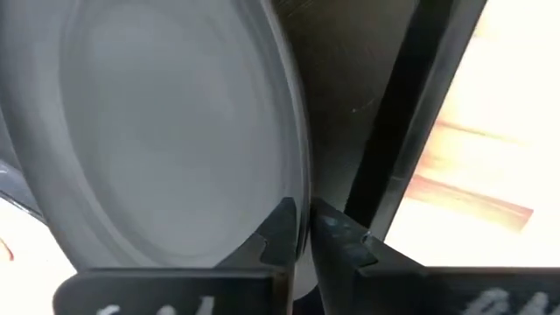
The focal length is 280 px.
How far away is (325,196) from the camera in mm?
150

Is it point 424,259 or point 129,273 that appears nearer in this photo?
point 129,273

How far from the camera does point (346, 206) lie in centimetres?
14.7

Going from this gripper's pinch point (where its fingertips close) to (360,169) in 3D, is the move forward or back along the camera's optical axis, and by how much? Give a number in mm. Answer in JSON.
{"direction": "forward", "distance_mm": 30}

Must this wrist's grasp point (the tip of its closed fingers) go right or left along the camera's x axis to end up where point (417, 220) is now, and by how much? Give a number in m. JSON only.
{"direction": "right", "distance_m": 0.062}

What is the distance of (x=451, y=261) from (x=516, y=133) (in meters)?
0.070

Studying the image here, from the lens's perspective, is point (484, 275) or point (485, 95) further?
point (485, 95)

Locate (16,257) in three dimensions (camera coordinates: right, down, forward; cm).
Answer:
(-35.6, 13.4, 38.1)

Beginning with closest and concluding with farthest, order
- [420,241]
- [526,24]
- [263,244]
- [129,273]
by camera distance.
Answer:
[129,273]
[263,244]
[526,24]
[420,241]

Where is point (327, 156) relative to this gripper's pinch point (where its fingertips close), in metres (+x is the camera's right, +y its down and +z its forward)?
(0.015, -0.020, 0.035)

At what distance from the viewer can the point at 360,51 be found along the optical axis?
12.5cm

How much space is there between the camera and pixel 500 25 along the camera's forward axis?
0.110 m

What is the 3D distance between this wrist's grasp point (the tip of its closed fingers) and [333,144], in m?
0.045

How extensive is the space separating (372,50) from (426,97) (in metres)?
0.031

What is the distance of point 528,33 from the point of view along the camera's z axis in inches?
4.27

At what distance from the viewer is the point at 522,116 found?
11.7cm

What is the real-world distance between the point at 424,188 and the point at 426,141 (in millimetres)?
26

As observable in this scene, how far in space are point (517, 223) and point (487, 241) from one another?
1.5 cm

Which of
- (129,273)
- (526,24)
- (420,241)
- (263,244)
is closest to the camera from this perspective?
(129,273)

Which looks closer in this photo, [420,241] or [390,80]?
[390,80]

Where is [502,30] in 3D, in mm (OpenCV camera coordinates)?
(89, -51, 110)

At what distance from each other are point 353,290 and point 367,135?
0.085m

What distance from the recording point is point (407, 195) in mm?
142

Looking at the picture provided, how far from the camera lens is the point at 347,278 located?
0.216 feet

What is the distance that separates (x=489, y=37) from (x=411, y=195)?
0.248 ft

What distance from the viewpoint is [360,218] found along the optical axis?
0.474 feet

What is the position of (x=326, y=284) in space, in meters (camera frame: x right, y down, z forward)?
(0.014, 0.037, 0.084)
